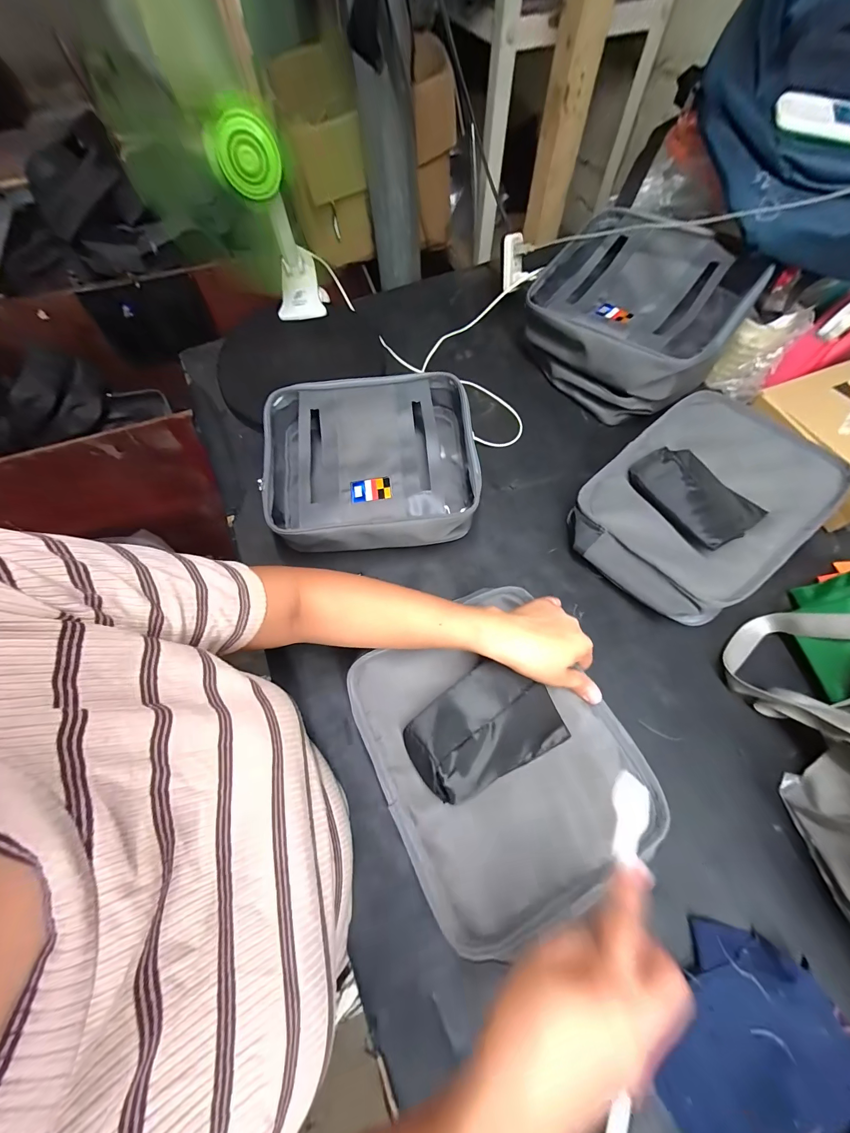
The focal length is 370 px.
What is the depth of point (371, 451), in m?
0.454
